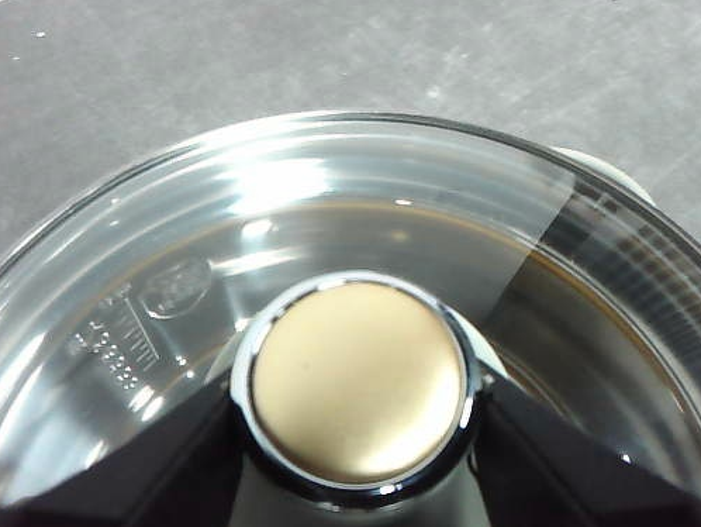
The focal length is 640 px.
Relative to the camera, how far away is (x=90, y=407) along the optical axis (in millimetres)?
206

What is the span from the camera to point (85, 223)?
208mm

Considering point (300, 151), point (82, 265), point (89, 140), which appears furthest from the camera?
point (89, 140)

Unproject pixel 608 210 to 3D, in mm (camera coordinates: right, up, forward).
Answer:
(85, 17, 209)

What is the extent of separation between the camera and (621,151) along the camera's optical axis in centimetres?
41.4

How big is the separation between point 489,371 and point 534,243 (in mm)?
106

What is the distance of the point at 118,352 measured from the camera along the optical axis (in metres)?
0.213

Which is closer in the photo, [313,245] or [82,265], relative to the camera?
[82,265]

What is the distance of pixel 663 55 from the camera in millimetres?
466

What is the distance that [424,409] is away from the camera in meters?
0.101

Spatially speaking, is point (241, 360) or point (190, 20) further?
point (190, 20)

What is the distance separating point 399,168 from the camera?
0.749 feet

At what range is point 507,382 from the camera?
0.118m

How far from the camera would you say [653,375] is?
0.198 m

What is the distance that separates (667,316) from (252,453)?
0.145 metres

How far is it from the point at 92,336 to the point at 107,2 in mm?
386

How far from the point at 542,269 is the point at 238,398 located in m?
0.137

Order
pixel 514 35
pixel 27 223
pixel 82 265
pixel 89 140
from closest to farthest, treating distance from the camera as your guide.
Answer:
pixel 82 265, pixel 27 223, pixel 89 140, pixel 514 35

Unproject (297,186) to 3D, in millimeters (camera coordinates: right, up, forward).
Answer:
(-19, 28, 228)

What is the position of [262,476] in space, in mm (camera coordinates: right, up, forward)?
(-15, -37, 112)

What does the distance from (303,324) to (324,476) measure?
2.5 centimetres

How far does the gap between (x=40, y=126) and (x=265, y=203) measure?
10.73 inches

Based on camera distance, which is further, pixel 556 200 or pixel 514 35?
pixel 514 35
